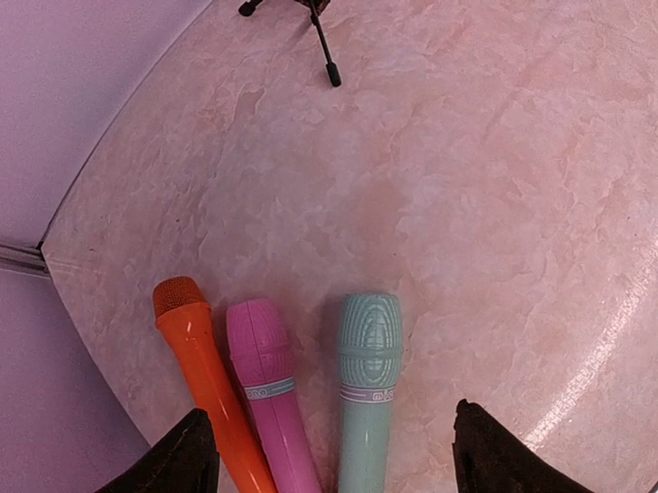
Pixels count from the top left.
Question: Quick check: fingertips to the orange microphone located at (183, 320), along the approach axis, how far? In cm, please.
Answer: 14.9

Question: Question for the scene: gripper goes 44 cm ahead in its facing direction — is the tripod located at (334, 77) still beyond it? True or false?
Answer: False

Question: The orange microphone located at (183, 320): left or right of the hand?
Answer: left

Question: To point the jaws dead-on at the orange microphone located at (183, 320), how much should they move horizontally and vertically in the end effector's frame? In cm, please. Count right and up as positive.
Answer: (-11.4, -8.0)

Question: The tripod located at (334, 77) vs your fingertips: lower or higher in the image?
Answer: Higher

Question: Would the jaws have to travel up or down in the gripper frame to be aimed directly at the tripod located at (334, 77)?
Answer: up

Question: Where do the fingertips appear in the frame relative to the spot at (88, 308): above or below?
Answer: Below

